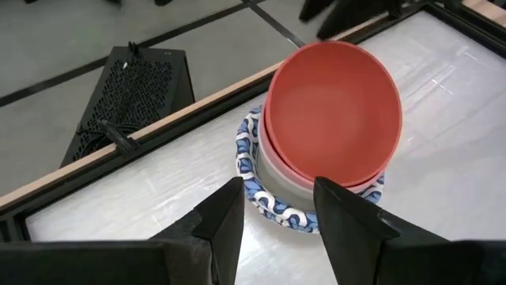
### vertically in the picture, does the red bowl seen at x=334, y=115 go down or up to reach the blue-patterned scalloped bowl seen at x=296, y=218?
A) down
B) up
A

### In which direction, left or right, would the red bowl seen at x=334, y=115 need to slide to be horizontally centred in this wrist-camera image?
A) right
B) left
B

### With respect to the image's vertical axis, is the pink bowl seen at x=297, y=179 displaced down or up from the red bowl seen at x=334, y=115?
A) down
B) up
A

### Is my hand over to the right of the pink bowl seen at x=297, y=179?
A) No
B) Yes
A

### Assuming the gripper stays put, which way should the blue-patterned scalloped bowl seen at x=296, y=218 be moved to align with it? Choose left or right.
A) left
B) right
A

